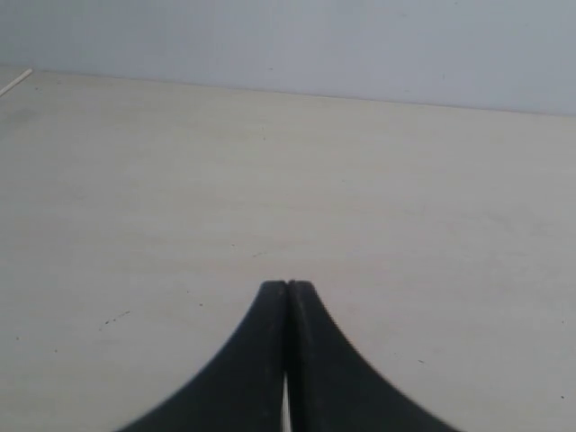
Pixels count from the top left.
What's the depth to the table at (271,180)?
The distance from the camera to the table at (271,180) is 18.9in.
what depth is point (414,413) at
Point (414,413) lies at roughly 2.5in from the camera.
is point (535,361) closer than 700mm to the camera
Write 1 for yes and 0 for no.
1
